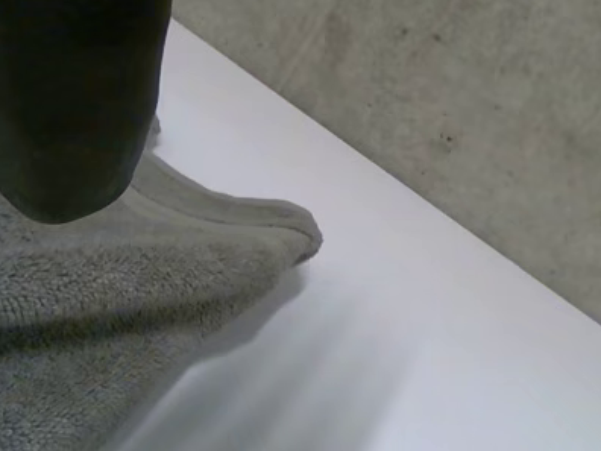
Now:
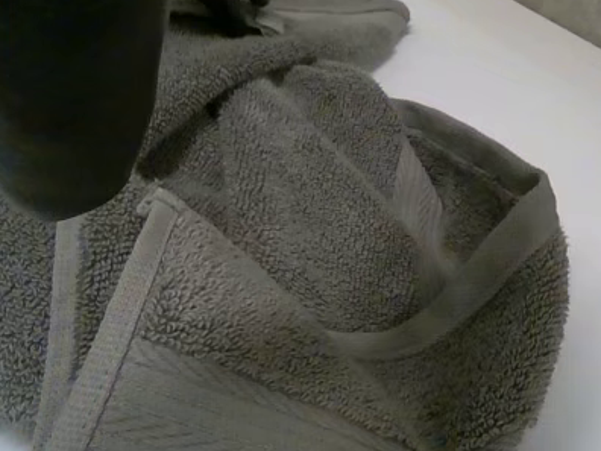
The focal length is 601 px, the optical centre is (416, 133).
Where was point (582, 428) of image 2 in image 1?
out of view
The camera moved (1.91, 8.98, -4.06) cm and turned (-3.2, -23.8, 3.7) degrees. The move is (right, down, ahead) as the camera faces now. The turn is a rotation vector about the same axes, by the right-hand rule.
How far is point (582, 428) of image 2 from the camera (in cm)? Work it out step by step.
Match in image 1: out of view, so can't triangulate
Estimated depth ~ 24.4 cm
